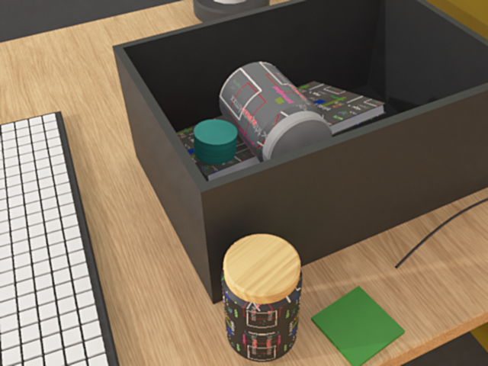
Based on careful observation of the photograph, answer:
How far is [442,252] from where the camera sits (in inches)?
24.01

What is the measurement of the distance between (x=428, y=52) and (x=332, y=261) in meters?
0.300

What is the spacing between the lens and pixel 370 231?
0.619 meters

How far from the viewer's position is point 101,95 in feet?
2.744

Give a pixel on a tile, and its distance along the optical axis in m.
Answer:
(357, 326), 0.541 m

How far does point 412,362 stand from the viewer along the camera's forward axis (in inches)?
53.63

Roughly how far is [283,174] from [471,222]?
288mm

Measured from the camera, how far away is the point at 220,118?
68.1 cm

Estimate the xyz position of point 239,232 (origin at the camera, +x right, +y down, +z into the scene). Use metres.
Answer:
(-0.004, 0.047, 0.508)

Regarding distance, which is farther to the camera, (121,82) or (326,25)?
(326,25)

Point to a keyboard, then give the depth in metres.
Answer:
[47,254], 0.600 metres

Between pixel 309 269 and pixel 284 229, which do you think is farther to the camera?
pixel 309 269

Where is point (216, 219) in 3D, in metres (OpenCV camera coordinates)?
(-0.025, 0.032, 0.480)

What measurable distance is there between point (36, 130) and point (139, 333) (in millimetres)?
357

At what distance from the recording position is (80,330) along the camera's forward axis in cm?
53.5

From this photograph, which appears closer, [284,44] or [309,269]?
[309,269]

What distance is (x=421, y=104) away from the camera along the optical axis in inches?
28.92

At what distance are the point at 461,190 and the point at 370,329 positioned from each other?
22.5 cm

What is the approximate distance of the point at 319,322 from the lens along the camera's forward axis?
0.545m
